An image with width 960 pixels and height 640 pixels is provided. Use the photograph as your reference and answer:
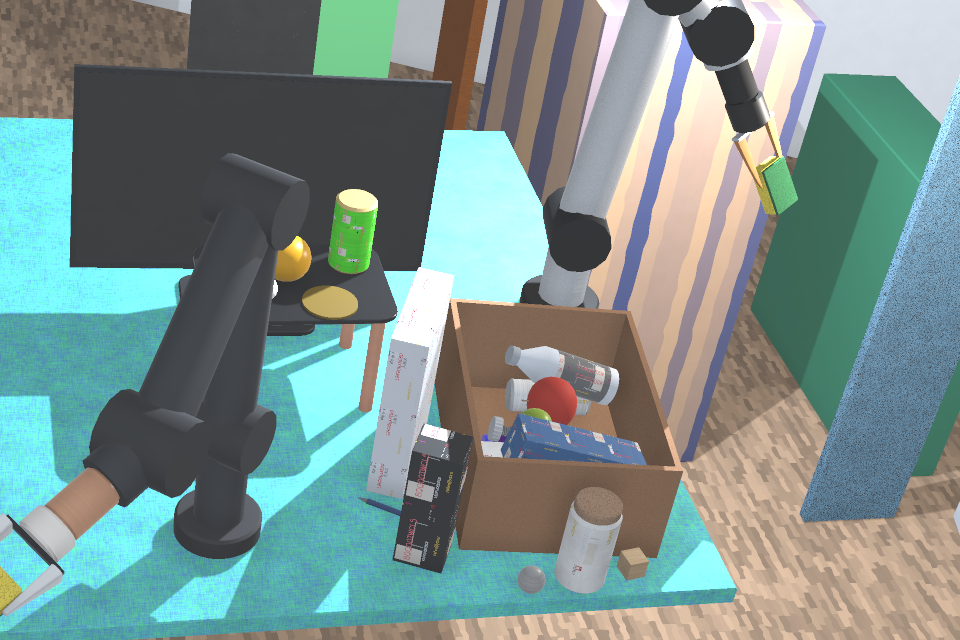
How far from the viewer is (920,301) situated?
3.652 meters

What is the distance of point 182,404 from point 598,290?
1989 mm

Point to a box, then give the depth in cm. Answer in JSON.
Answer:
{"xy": [432, 497], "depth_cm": 222.1}

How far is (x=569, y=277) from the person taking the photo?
2813 mm

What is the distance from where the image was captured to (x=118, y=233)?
102.62 inches

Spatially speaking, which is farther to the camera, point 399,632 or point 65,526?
point 399,632

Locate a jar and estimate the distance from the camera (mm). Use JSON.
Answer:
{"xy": [589, 540], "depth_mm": 2243}

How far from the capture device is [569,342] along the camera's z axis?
2637mm

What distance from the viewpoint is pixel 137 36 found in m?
5.594

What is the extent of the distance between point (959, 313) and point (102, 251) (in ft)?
6.676

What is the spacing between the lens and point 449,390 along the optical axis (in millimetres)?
2514

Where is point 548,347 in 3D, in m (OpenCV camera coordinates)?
(0.109, 0.044, 2.553)

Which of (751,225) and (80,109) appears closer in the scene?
(80,109)

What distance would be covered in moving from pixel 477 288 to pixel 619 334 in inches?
14.72

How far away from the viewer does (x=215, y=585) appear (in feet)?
7.225

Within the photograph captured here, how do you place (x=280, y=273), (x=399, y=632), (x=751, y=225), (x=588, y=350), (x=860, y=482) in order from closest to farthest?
(x=280, y=273) → (x=588, y=350) → (x=399, y=632) → (x=751, y=225) → (x=860, y=482)

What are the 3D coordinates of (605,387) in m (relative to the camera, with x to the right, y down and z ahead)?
(0.200, 0.108, 2.569)

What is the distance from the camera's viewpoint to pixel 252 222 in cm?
195.2

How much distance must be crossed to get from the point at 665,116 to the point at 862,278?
0.953m
